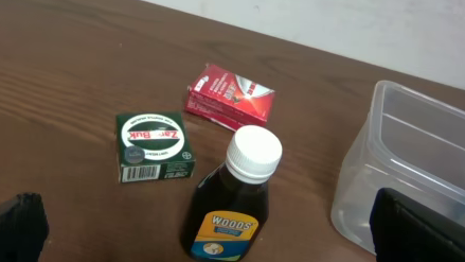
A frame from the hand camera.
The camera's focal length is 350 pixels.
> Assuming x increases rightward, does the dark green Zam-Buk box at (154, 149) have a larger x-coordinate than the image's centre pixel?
no
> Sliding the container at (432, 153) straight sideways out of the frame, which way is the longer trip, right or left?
left
